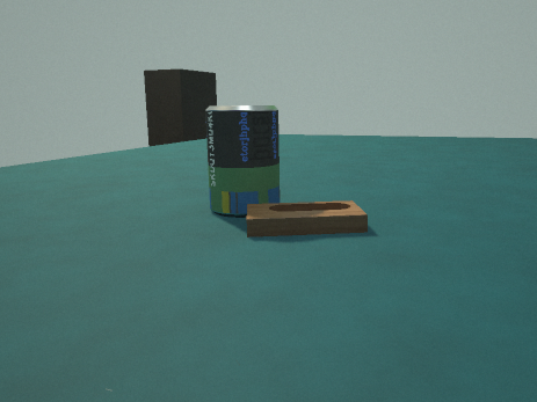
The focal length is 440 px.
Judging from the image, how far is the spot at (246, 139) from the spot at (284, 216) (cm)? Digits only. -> 9
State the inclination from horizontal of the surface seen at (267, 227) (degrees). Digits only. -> 90
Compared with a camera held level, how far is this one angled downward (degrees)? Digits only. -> 12
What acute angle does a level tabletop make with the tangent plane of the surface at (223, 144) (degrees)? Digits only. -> 90
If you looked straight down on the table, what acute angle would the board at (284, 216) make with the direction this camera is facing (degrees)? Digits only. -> 88
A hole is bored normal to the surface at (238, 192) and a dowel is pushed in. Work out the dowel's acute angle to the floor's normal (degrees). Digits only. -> 90
